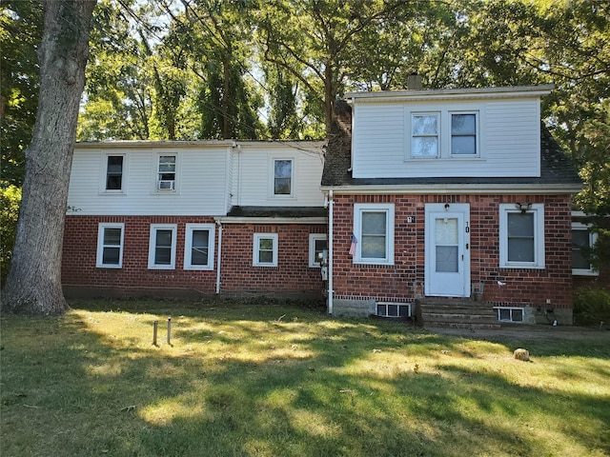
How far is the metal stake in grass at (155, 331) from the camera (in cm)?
619.9
